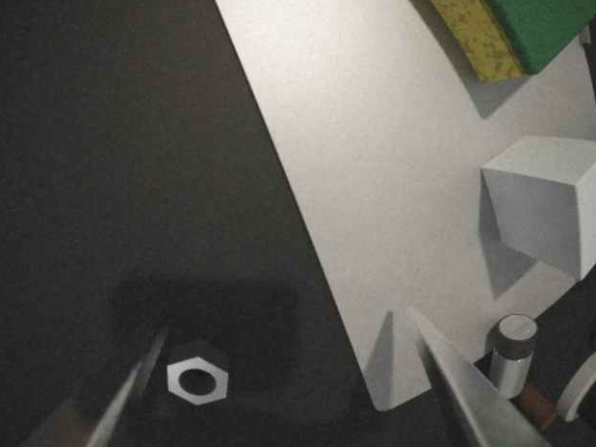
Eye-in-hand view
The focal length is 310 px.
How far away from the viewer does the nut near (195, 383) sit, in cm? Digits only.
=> 12.5
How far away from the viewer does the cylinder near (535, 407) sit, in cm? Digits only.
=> 16.0
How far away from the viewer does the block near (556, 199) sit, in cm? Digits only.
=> 8.7
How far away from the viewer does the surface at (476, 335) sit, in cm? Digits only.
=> 15.2
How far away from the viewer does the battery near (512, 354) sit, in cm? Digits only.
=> 13.5
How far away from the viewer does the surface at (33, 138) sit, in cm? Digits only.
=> 9.2
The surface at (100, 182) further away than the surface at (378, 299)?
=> No.
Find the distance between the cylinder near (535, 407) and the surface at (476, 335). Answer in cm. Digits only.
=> 11.0
